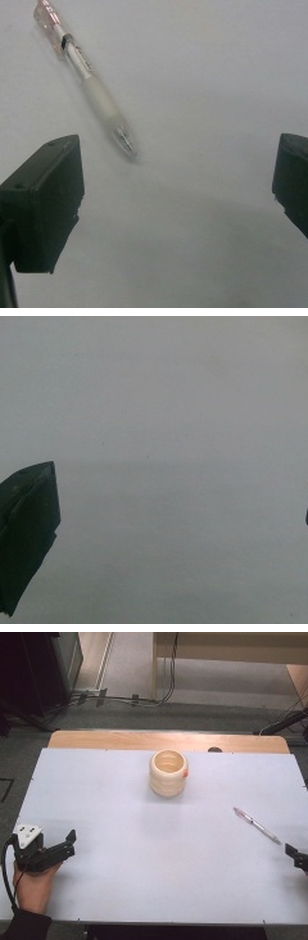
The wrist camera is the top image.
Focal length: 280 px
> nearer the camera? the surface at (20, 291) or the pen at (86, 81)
surface at (20, 291)
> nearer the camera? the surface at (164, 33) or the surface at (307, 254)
surface at (307, 254)
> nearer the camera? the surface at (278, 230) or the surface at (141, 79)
surface at (278, 230)
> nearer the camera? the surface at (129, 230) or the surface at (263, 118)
surface at (129, 230)
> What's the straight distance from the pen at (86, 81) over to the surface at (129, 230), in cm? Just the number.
9.2
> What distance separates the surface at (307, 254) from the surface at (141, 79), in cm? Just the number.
12.7
